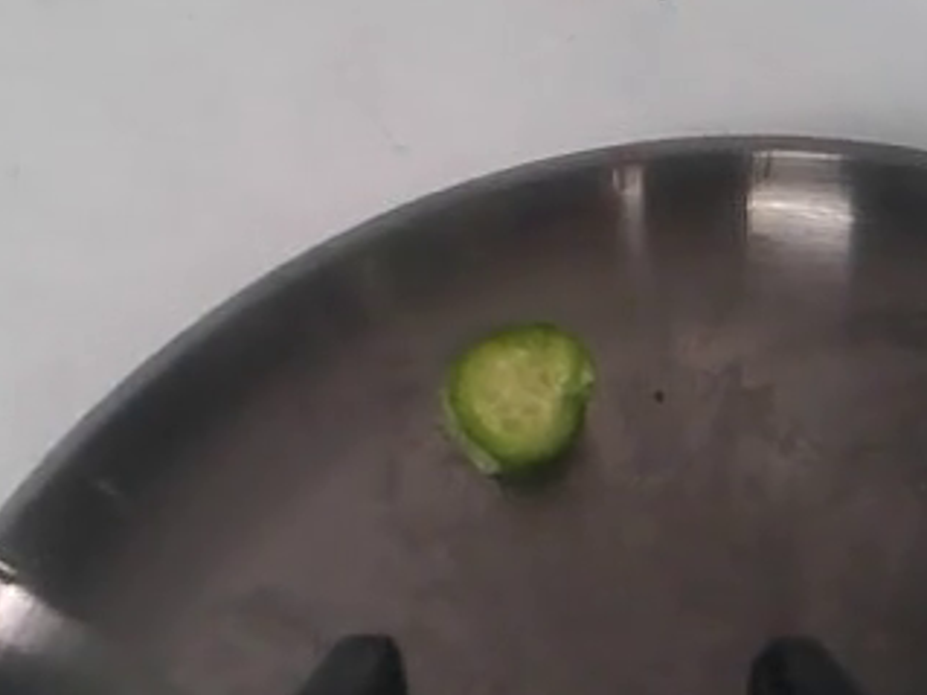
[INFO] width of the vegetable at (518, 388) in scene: 0.022 m
